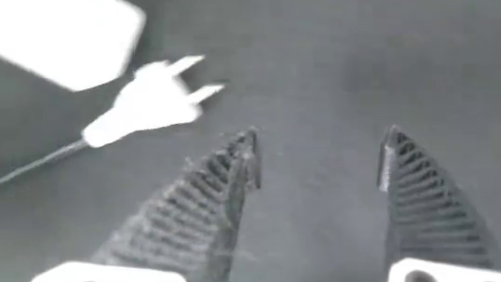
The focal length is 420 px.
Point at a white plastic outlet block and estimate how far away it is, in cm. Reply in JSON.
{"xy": [66, 33], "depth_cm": 15.6}
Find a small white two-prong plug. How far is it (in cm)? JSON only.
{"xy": [144, 102], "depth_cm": 16.2}
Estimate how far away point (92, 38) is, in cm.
15.6
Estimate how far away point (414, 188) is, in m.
0.101
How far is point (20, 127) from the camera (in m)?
0.165
